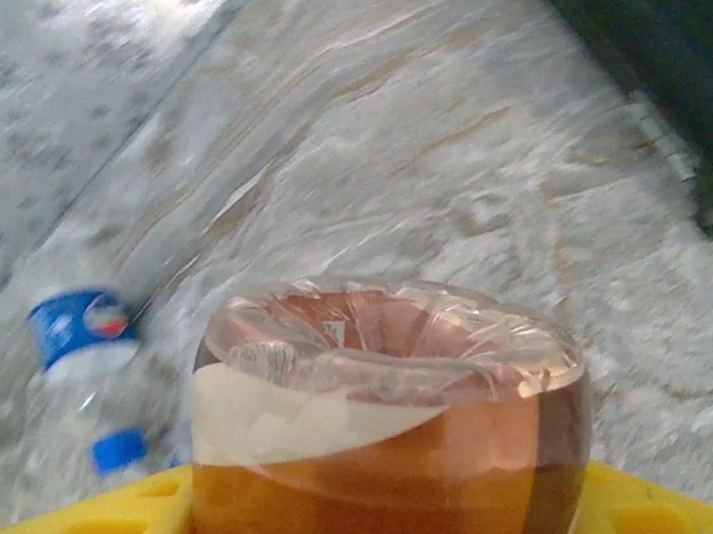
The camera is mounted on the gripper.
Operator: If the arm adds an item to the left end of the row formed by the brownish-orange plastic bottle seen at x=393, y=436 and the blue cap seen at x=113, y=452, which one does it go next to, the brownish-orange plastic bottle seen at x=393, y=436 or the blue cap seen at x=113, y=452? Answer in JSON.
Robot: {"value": "the blue cap"}
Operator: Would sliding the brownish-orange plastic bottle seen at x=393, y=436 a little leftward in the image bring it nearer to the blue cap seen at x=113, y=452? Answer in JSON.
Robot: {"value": "yes"}
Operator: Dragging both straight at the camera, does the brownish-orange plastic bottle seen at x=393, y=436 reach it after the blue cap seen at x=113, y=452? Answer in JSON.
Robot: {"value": "no"}
